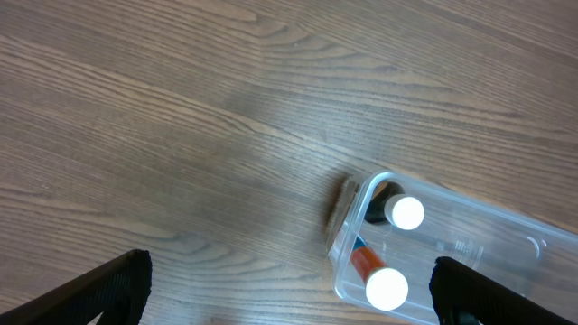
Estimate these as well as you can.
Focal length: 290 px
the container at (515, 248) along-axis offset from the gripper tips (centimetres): 23.6
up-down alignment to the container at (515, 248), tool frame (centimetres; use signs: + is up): -20.7
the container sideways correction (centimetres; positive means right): 30.8
